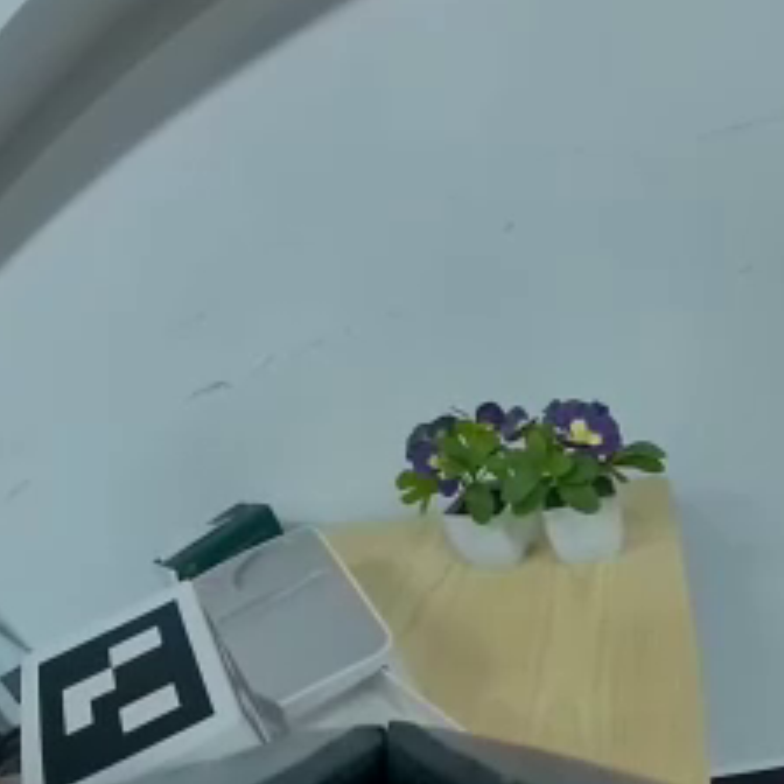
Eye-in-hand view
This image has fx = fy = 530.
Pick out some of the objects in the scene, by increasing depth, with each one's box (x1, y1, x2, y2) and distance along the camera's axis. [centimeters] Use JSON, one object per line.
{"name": "potted purple flower", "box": [508, 399, 665, 564], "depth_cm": 39.1}
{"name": "clear plastic container", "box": [196, 528, 392, 728], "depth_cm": 39.7}
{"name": "potted purple flower", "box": [396, 402, 539, 567], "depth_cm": 46.0}

